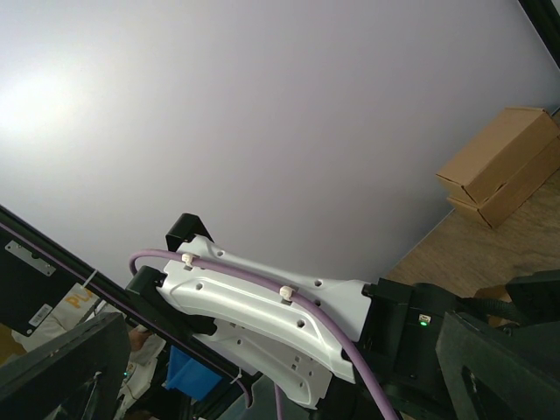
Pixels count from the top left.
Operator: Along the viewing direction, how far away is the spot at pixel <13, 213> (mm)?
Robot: 656 mm
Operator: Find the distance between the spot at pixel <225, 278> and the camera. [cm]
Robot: 28.0 cm
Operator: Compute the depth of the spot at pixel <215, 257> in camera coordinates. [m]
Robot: 0.301 m
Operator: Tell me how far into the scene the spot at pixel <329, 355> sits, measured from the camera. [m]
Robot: 0.228 m
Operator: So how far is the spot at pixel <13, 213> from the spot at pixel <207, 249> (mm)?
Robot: 571 mm
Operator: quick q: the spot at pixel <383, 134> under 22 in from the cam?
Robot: no
